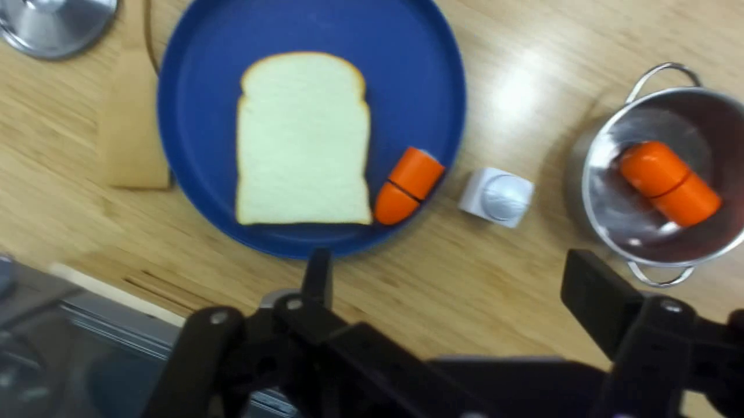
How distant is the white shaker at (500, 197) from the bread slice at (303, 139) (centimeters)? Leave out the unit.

15.5

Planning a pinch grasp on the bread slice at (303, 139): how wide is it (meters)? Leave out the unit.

0.104

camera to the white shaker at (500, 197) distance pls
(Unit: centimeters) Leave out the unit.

28.9

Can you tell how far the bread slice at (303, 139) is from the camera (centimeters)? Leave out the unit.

33.4

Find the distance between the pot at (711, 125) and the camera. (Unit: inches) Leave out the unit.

12.0

